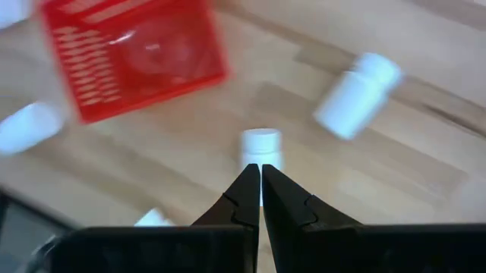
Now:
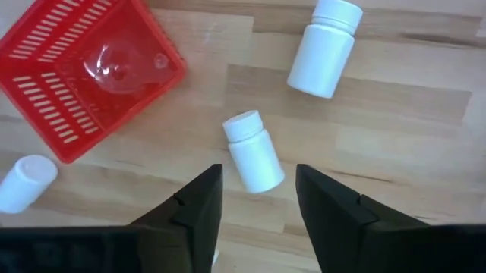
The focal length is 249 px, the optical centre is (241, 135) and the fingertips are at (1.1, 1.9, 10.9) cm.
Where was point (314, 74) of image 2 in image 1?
[341, 116]
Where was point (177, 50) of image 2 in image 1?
[222, 52]
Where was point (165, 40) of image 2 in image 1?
[215, 41]
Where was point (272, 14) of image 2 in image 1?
[316, 49]
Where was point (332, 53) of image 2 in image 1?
[362, 103]
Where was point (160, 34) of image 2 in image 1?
[213, 34]
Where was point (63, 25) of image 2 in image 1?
out of view
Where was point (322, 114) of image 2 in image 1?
[336, 152]
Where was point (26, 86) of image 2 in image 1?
[68, 39]
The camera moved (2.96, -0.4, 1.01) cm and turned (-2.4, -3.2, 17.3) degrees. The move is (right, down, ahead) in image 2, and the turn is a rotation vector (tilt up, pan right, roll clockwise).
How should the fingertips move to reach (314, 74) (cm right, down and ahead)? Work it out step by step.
Same point in image 1: (341, 116)
Lens distortion: small
With the camera's turn undone = (341, 116) rotated by (2.4, 3.2, -17.3) degrees = (346, 73)
Parallax in x = 346 - 314 = 32 px
Pixels from centre = 346 - 241 = 105 px
Depth = (focal length * move right - pixels from centre * move ahead) / parallax = (249 * 2.96 - 105 * 1.01) / 32 = (737.04 - 106.05) / 32 = 630.99 / 32 = 19.7 cm
Right of the camera = (x - centre x) * depth / focal length = (314 - 241) * 19.7 / 249 = 5.8 cm
Down from the camera = (y - centre y) * depth / focal length = (74 - 135) * 19.7 / 249 = -4.8 cm
From the fingertips = (right, down, depth) - fingertips = (5.8, -4.8, 19.7) - (1.1, 1.9, 10.9) = (4.7, -6.7, 8.8) cm
Between the fingers? no
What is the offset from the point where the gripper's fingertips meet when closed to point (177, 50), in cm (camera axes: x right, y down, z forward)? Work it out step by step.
Same point in image 1: (222, 52)
Lens distortion: small
With the camera's turn undone = (222, 52) rotated by (2.4, 3.2, -17.3) degrees = (210, 48)
Parallax in x = 210 - 177 = 33 px
Pixels from centre = 210 - 241 = -31 px
Depth = (focal length * move right - pixels from centre * move ahead) / parallax = (249 * 2.96 - (-31) * 1.01) / 33 = (737.04 - (-31.31)) / 33 = 768.35 / 33 = 23.3 cm
Right of the camera = (x - centre x) * depth / focal length = (177 - 241) * 23.3 / 249 = -6.0 cm
Down from the camera = (y - centre y) * depth / focal length = (50 - 135) * 23.3 / 249 = -8.0 cm
From the fingertips = (right, down, depth) - fingertips = (-6.0, -8.0, 23.3) - (1.1, 1.9, 10.9) = (-7.1, -9.9, 12.4) cm
Between the fingers? no
